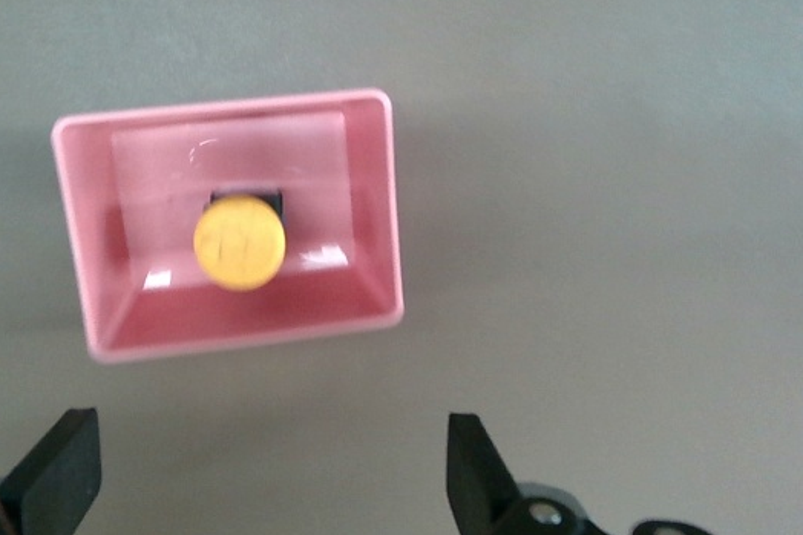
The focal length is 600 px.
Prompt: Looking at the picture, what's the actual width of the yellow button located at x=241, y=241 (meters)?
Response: 0.038 meters or so.

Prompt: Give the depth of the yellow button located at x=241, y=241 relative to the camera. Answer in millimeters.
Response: Somewhere near 248 millimeters.

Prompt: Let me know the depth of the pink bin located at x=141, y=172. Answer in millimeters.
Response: I'd say 316 millimeters.

